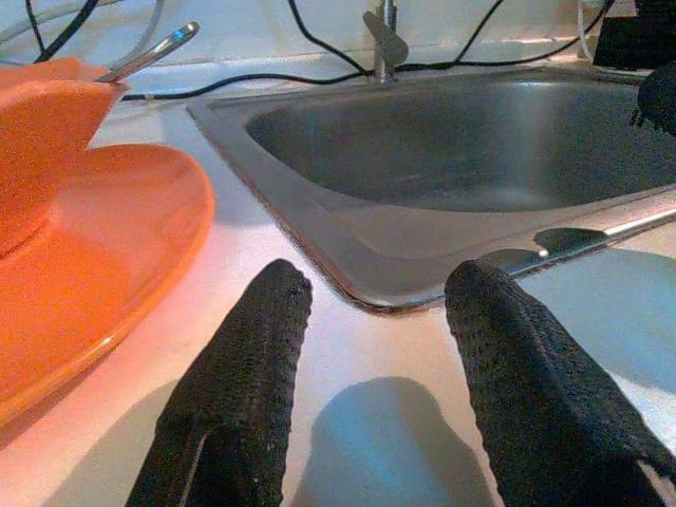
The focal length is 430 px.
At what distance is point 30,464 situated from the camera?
102mm

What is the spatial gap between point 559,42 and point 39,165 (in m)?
0.80

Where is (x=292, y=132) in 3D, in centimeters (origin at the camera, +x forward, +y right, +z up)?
(47.0, -5.0, 13.8)

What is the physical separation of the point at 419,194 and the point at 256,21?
0.30 m

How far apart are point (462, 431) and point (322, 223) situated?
11.8 centimetres

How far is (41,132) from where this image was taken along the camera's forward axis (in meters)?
0.13

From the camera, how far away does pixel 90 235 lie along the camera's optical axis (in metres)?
0.19

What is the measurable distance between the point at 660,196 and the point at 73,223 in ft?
0.91

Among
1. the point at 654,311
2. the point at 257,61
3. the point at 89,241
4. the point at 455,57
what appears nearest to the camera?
the point at 654,311

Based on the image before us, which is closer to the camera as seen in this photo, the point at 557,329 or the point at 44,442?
the point at 557,329

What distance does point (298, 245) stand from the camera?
0.612ft

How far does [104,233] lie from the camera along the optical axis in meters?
0.19

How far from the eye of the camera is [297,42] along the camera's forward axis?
53.4 centimetres

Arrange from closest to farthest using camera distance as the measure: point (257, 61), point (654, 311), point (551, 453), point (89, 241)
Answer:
point (551, 453) < point (654, 311) < point (89, 241) < point (257, 61)

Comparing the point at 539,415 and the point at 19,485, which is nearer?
the point at 539,415

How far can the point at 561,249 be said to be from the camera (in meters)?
0.17

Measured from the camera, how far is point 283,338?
0.268 ft

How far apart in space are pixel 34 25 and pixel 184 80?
0.14m

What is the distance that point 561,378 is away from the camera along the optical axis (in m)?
0.06

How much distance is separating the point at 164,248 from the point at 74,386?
66 millimetres

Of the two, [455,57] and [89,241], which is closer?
[89,241]

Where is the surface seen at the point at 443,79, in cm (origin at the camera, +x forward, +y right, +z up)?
(57.1, 14.3, 24.0)

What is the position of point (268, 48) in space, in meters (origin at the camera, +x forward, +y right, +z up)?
(0.525, -0.084, 0.260)
